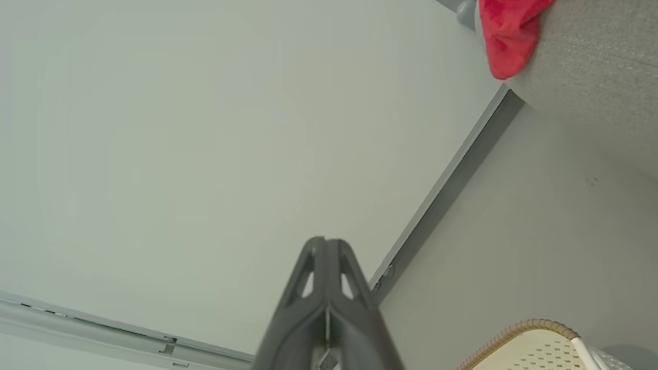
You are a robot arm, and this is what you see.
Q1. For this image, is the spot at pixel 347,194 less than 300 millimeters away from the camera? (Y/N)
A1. N

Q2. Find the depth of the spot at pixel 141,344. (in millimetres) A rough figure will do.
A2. About 875 millimeters

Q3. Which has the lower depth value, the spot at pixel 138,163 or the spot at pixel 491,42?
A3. The spot at pixel 491,42

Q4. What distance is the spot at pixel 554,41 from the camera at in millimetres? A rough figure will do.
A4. About 302 millimeters

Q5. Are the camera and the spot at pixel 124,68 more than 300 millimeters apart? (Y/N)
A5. Y

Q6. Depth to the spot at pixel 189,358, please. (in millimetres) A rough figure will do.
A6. About 899 millimeters

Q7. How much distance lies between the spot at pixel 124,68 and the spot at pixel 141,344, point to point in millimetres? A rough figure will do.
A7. About 639 millimeters

